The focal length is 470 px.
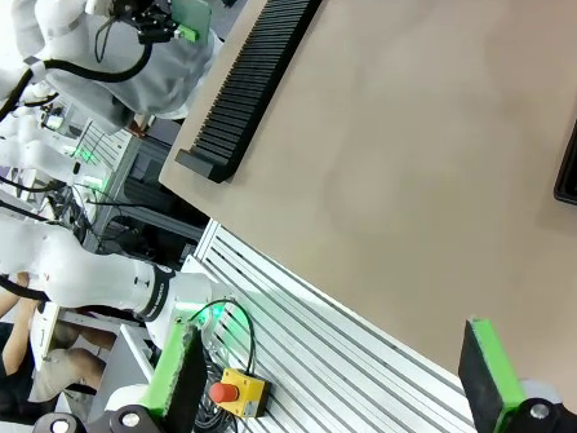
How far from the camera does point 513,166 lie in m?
0.463

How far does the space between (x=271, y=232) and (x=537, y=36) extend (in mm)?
482

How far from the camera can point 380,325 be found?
1.741ft

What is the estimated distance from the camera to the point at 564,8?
1.501 feet

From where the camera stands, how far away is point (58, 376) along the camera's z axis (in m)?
2.215

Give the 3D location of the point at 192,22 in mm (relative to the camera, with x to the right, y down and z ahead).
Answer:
(-178, -350, 786)

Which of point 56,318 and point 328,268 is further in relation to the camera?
point 56,318

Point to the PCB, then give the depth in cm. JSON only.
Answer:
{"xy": [190, 13], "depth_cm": 77.5}

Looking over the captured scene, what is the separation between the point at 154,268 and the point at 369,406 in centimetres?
55.9

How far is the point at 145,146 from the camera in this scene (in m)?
1.938

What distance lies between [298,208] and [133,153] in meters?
1.434

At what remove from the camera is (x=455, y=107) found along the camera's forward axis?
0.546m

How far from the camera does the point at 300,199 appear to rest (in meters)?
0.708

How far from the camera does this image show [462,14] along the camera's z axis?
579 mm

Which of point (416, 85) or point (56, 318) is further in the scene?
point (56, 318)

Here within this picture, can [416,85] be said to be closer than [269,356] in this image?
Yes

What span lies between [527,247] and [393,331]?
0.591 feet

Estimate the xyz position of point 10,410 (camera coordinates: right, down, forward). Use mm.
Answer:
(-1614, 1123, 2189)
